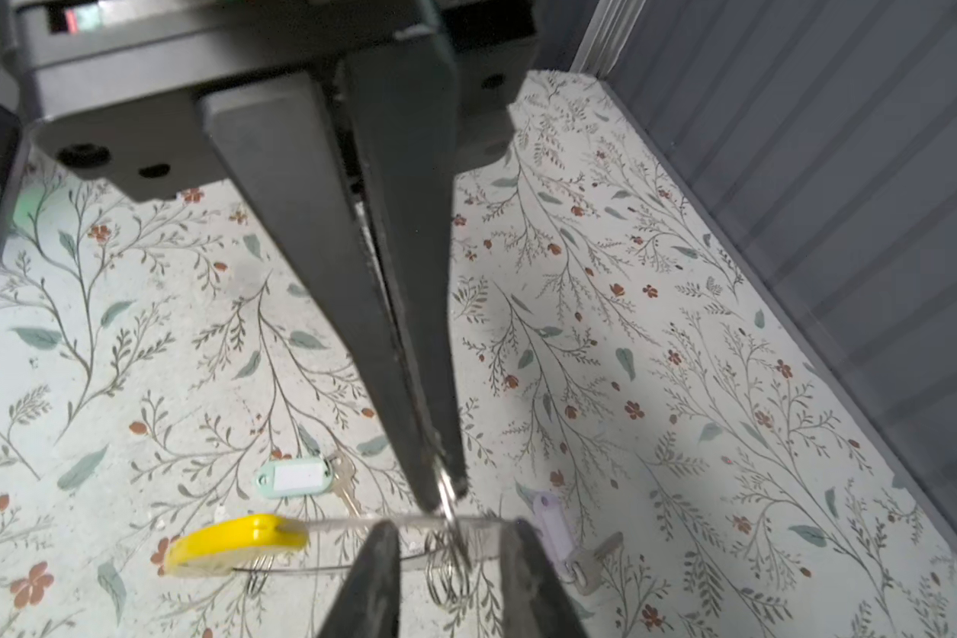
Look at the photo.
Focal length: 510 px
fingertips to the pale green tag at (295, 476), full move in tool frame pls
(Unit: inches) left by 4.0 inches / down by 7.3 inches / forward by 7.0 inches
